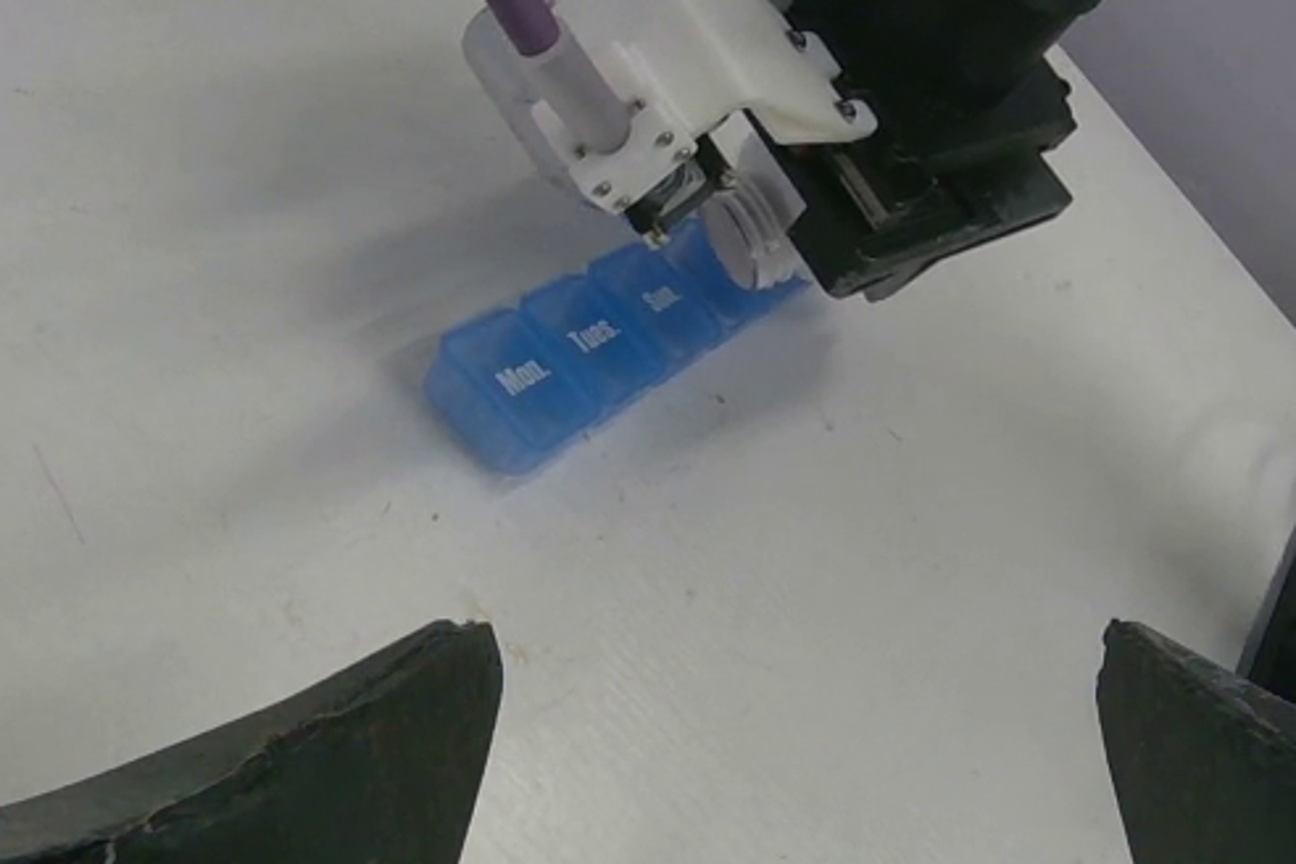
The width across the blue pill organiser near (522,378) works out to 36 millimeters.
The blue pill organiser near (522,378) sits 264 millimeters from the camera.
